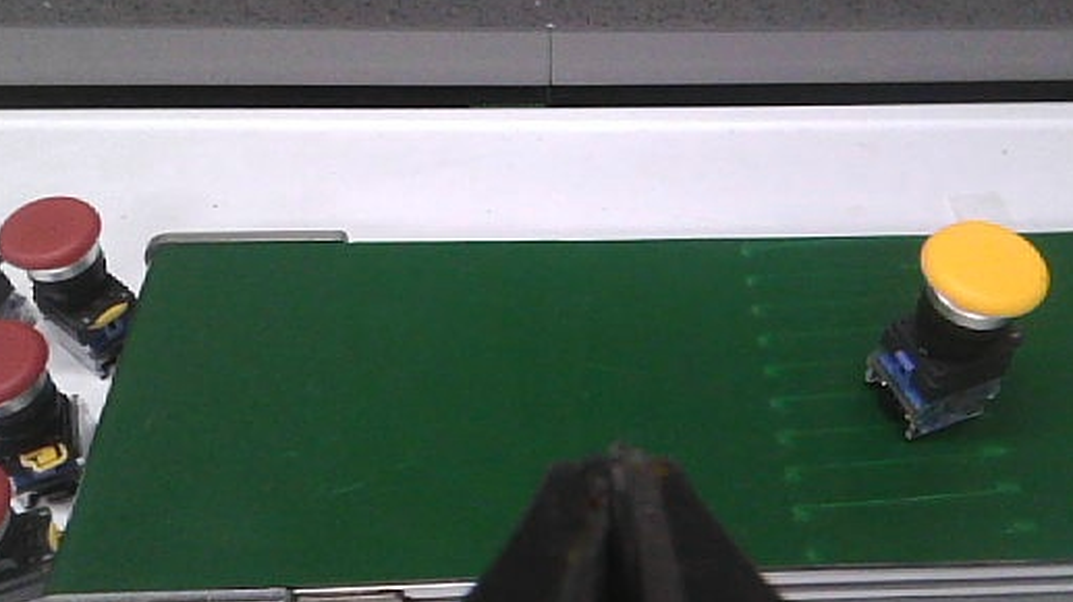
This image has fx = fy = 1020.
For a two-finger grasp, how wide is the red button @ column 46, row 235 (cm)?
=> 3.7
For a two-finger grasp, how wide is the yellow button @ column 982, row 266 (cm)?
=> 3.9
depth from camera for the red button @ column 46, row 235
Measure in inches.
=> 15.8
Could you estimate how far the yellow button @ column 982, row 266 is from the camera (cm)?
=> 32.2
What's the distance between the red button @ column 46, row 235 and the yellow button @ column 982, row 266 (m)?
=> 0.347
